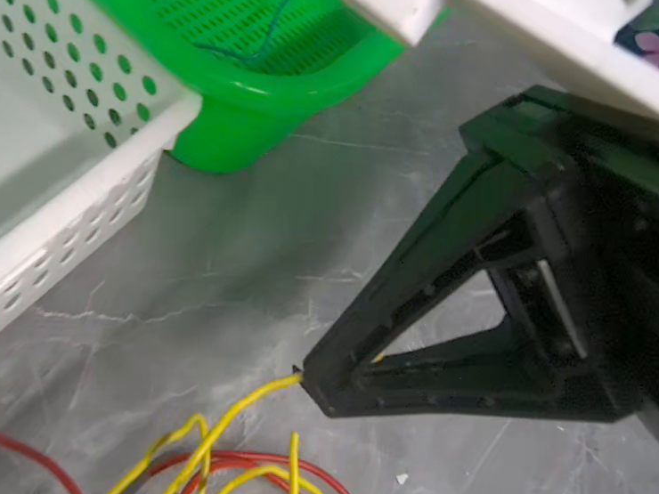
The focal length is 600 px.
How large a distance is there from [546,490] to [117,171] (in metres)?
0.251

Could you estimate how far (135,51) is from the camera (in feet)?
0.818

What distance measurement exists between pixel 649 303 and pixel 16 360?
227 millimetres

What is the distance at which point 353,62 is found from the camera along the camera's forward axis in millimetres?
278

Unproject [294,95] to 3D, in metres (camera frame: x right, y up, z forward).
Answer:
(-0.017, 0.060, 0.249)

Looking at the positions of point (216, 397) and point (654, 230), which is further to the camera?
point (216, 397)

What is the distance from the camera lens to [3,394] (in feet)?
0.754

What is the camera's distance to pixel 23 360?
239 mm

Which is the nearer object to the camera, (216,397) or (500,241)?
(500,241)

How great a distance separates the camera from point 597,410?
6.22 inches

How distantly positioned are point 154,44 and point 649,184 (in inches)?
7.26

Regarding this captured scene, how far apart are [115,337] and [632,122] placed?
213mm

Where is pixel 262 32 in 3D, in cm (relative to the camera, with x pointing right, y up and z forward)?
(-5.0, 14.0, 40.9)

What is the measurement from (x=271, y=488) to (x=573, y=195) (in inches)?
6.99

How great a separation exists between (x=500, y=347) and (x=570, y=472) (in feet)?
0.614

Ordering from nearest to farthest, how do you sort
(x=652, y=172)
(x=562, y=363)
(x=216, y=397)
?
(x=652, y=172) → (x=562, y=363) → (x=216, y=397)

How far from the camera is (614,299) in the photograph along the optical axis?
14.7cm

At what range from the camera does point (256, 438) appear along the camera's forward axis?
26.5 cm

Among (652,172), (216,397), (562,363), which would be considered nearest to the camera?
(652,172)

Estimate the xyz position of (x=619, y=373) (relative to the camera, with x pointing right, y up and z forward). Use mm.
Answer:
(66, -27, 150)

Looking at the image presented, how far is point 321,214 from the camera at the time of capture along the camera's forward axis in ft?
1.143

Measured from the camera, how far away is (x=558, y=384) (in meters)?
0.158
